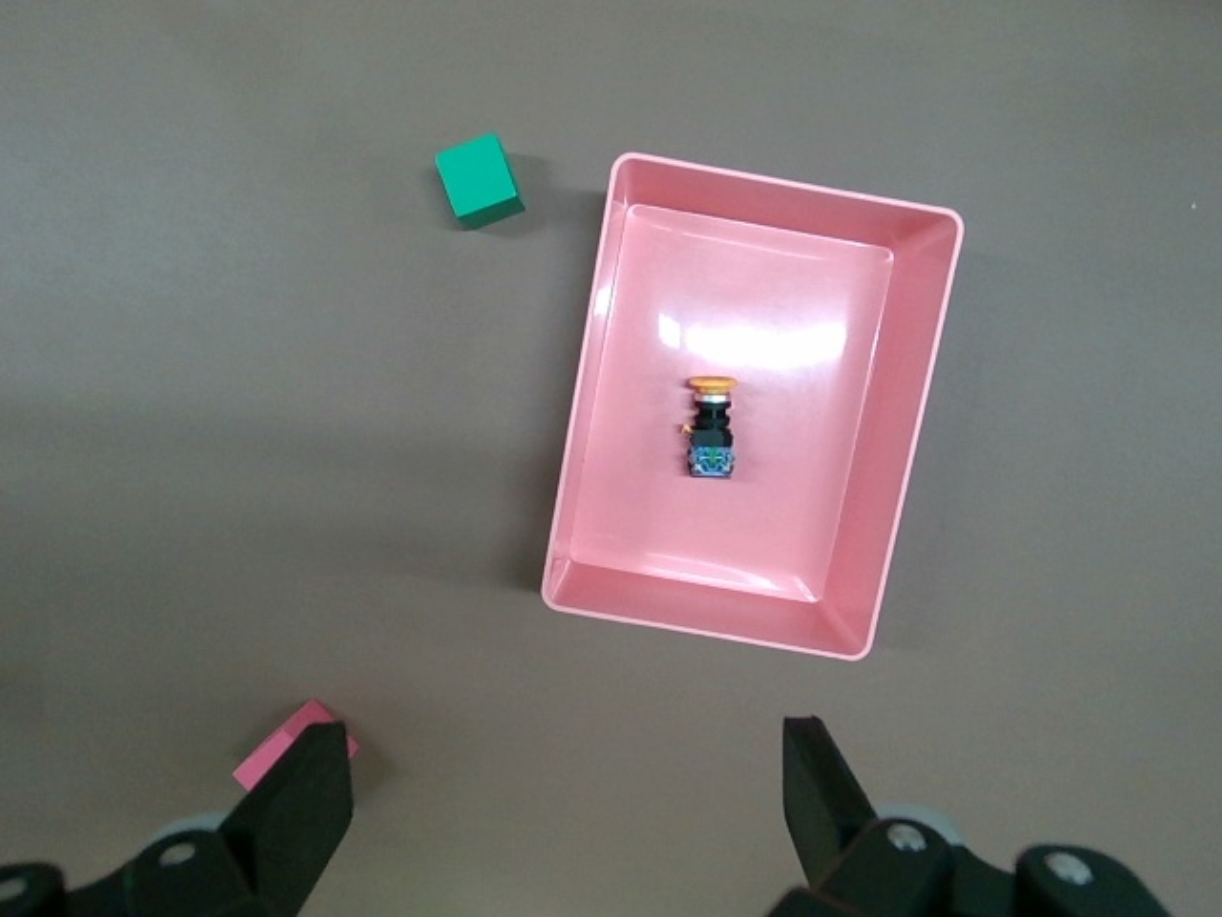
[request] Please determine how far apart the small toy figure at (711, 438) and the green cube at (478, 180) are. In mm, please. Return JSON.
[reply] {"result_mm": 260}
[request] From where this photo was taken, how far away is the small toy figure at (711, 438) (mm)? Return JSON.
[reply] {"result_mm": 580}
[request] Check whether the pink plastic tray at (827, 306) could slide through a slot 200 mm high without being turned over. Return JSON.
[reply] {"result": true}
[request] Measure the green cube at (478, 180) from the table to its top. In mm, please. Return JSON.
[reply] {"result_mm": 51}
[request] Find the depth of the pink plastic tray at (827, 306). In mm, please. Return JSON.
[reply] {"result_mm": 592}
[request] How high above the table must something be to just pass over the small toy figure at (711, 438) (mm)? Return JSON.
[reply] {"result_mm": 30}
